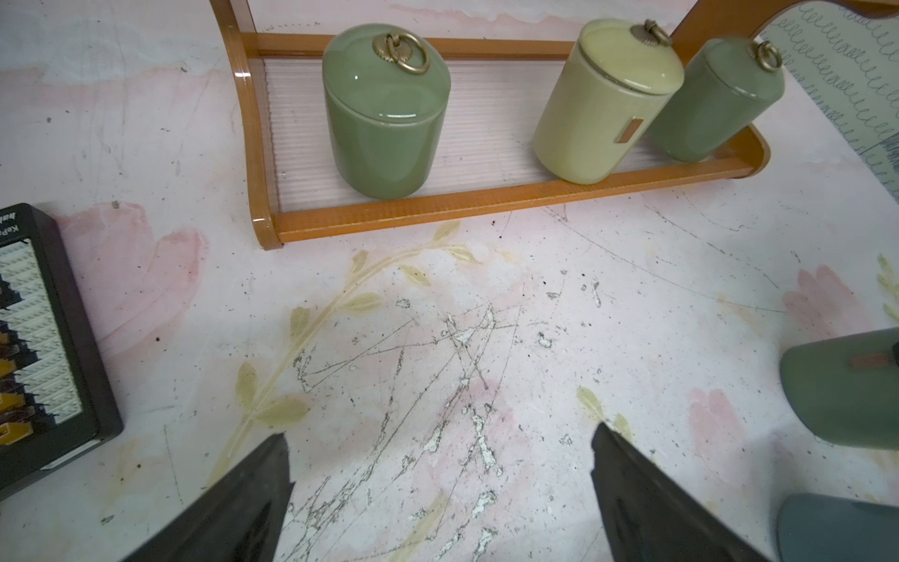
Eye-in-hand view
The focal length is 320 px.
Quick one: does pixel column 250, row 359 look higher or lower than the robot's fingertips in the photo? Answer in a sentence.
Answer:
Pixel column 250, row 359 is higher in the photo.
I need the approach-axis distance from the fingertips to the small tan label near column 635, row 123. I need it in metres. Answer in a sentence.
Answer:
Along the tool axis, the small tan label near column 635, row 123 sits beyond the tool tip by 0.184 m.
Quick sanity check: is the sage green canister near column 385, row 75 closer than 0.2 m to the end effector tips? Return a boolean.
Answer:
true
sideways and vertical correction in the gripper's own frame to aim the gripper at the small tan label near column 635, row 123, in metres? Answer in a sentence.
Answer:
To line the gripper up with the small tan label near column 635, row 123 in its own frame, it should move 0.137 m to the right and 0.076 m up.
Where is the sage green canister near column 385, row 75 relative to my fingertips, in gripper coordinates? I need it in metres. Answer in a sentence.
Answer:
In the end effector's own frame, reaching the sage green canister near column 385, row 75 takes a move of 0.031 m to the left, 0.100 m up and 0.133 m forward.
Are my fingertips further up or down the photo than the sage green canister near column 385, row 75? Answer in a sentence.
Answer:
The fingertips are further down in the photo.
